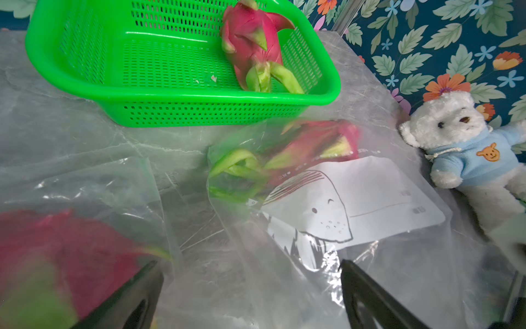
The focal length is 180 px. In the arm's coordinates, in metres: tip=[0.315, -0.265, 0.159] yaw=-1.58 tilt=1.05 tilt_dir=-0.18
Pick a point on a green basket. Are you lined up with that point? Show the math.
Green basket: at (85, 71)
Spot straight below the gripper: (219, 280)
Gap right in the image ≈ -0.191 m
Gap up in the image ≈ 0.204 m
Image right, in the arm's axes = (cos(yaw), sin(yaw)) = (cos(-1.58), sin(-1.58)) = (-0.009, -1.000)
Image up, in the arm's axes = (-sin(yaw), cos(yaw)) = (1.000, -0.009)
Move = gap right × image right + gap up × image up = -0.191 × (-0.009, -1.000) + 0.204 × (1.000, -0.009) = (0.206, 0.189) m
Goal = tip + move = (0.315, -0.265) + (0.206, 0.189) = (0.521, -0.076) m
Length of the move = √(0.206² + 0.189²) = 0.280 m
Lined up (within 0.02 m)? 0.280 ≥ 0.02, so no
